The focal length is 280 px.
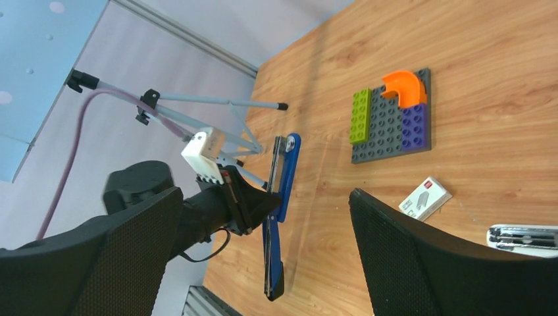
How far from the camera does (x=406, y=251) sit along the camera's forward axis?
0.277ft

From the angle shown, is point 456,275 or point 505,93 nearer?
point 456,275

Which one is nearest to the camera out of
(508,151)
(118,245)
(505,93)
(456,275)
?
(456,275)

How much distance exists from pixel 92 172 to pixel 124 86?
9.81 inches

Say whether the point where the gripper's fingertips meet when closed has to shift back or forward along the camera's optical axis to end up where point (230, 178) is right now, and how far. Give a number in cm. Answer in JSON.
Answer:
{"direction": "forward", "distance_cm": 22.8}

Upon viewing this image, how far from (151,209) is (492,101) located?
38.1cm

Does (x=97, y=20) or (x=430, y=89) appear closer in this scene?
(x=430, y=89)

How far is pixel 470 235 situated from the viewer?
0.302 m

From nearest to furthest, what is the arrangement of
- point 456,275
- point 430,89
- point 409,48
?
point 456,275
point 430,89
point 409,48

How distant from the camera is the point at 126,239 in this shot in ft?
0.310

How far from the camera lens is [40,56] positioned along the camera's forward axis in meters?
0.444

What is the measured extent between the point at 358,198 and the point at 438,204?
0.828 feet

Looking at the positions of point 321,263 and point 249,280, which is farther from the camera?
point 249,280

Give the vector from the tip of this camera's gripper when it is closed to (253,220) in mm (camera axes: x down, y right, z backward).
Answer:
(75, -28, -266)

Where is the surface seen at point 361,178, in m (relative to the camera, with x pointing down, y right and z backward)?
(0.035, 0.135, -0.448)

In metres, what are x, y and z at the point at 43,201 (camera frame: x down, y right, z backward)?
(0.104, -0.544, -0.653)

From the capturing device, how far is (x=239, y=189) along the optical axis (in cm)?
38.9

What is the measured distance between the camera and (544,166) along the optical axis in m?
0.271

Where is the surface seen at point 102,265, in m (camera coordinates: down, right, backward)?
(0.032, -0.050, -0.081)

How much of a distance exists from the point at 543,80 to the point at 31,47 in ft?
2.256

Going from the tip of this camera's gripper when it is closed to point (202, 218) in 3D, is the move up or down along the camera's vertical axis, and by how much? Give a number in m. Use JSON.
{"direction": "down", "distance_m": 0.060}

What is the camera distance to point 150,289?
112 mm

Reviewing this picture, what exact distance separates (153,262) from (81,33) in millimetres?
510

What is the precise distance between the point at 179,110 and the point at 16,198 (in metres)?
0.433

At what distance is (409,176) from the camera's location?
1.259ft

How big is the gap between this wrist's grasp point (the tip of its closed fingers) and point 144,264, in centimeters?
6.5

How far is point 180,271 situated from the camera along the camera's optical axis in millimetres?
823
